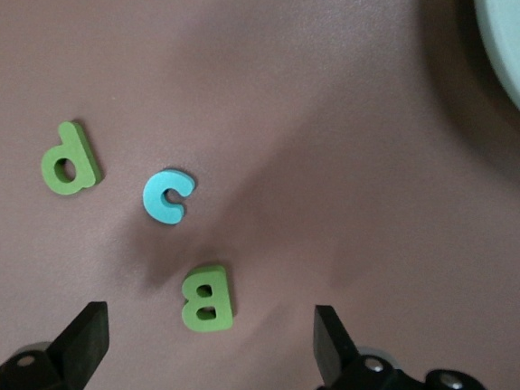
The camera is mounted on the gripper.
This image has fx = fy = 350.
Can you estimate how long the small green letter at (207,311) is? Answer: 33 millimetres
Set the gripper width for the small green letter at (207,311): how wide is it? Answer: 21 millimetres
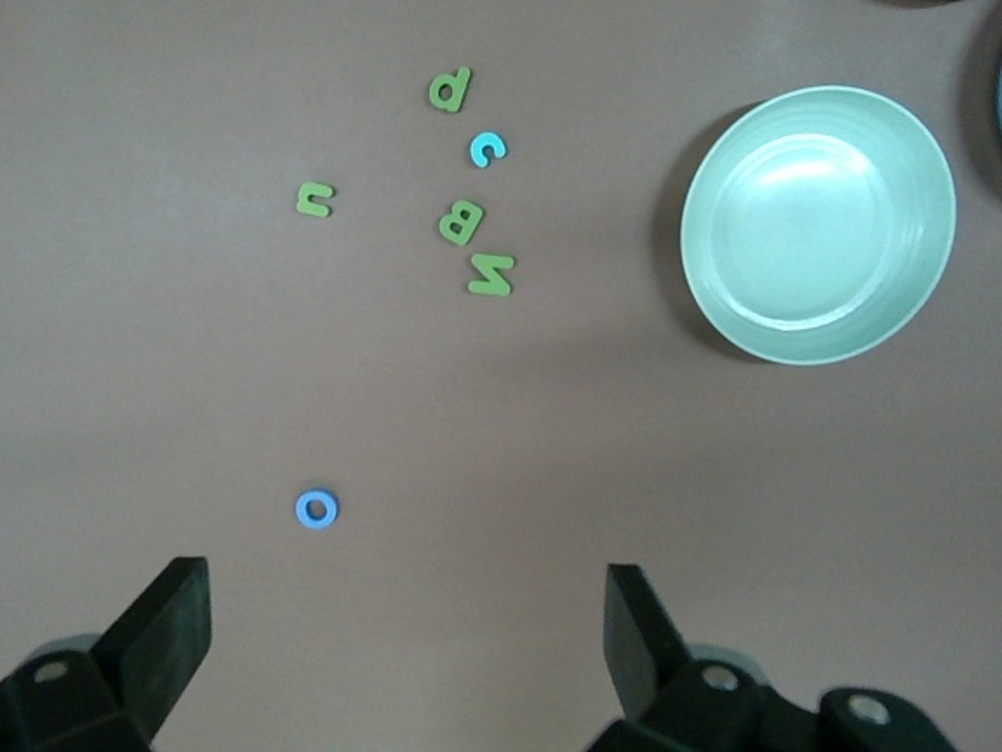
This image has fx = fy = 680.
Set the gripper width for the green plate at (818,221): how wide is it? Answer: 195 millimetres
